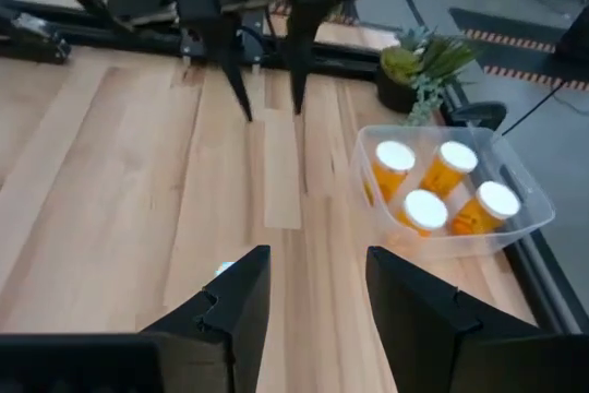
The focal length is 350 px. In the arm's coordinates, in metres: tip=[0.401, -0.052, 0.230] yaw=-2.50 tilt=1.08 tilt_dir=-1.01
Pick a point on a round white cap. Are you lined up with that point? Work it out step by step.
Round white cap: at (395, 154)
Where the gripper would land if lowered vertically: below the image
Offset right in the image ≈ 0.133 m
Offset up in the image ≈ 0.240 m
Image right, in the arm's axes = (cos(yaw), sin(yaw)) = (cos(-2.50), sin(-2.50)) = (-0.801, -0.598)
Image up, in the arm's axes = (-sin(yaw), cos(yaw)) = (0.598, -0.801)
Move = offset right * image right + offset up * image up = 0.133 * (-0.801, -0.598) + 0.240 * (0.598, -0.801) = (0.037, -0.272) m
New position = tip + move = (0.401, -0.052) + (0.037, -0.272) = (0.438, -0.324) m
Length of the move = sqrt(0.037^2 + (-0.272)^2) = 0.275 m
Lined up (within 0.02 m)? 0.275 >= 0.02, so no
